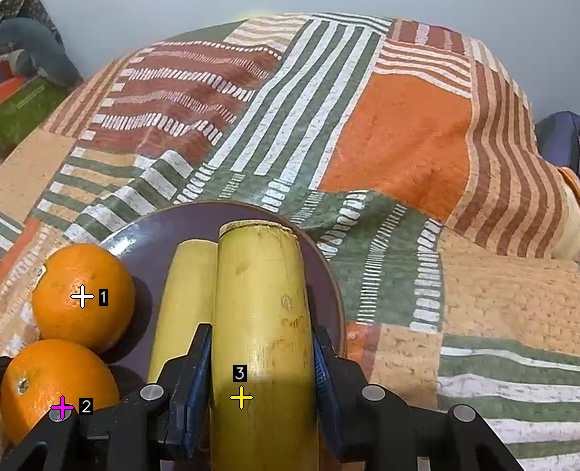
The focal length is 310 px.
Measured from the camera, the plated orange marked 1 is 130 mm away.
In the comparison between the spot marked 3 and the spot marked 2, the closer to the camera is the spot marked 2.
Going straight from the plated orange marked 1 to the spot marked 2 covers 88 mm.
